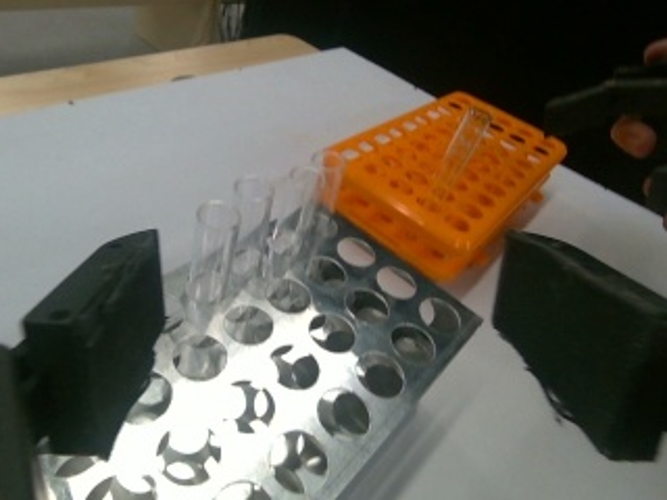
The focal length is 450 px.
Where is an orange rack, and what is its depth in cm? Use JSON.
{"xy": [438, 234], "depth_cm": 28.4}
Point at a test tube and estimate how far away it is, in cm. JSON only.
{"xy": [217, 221], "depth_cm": 15.5}
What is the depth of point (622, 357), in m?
0.069
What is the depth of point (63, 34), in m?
1.908
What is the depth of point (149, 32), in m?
2.014
